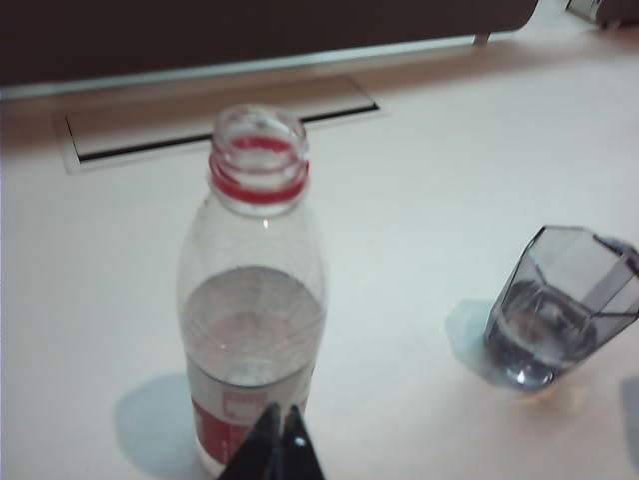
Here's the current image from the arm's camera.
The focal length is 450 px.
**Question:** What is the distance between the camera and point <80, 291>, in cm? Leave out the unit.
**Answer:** 35.8

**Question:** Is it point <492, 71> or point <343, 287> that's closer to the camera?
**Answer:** point <343, 287>

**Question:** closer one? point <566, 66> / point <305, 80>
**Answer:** point <305, 80>

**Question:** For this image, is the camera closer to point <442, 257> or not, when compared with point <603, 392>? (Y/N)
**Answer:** N

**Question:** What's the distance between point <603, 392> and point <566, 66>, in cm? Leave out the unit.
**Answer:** 67.1

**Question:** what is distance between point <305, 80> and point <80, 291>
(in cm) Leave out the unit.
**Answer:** 43.3

